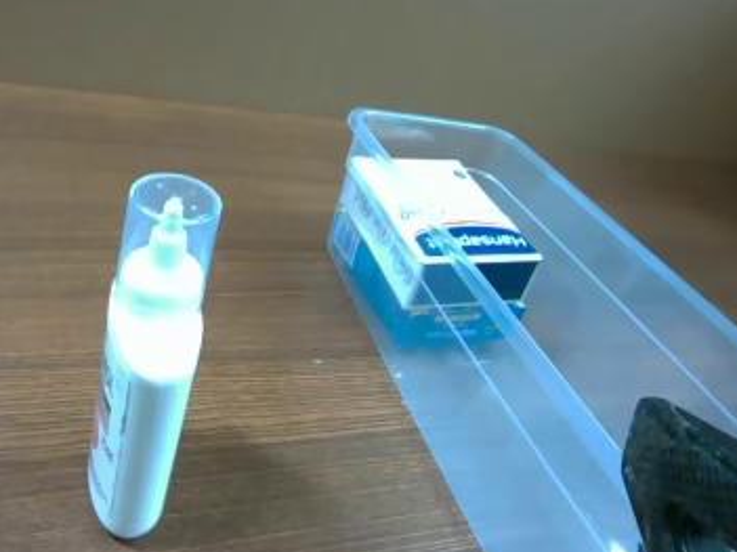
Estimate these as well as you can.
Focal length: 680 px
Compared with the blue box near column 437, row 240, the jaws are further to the left in the image.
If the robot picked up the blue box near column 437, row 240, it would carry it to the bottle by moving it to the left in the frame.
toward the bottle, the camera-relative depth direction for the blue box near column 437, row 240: closer
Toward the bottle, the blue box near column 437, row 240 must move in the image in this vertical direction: down.
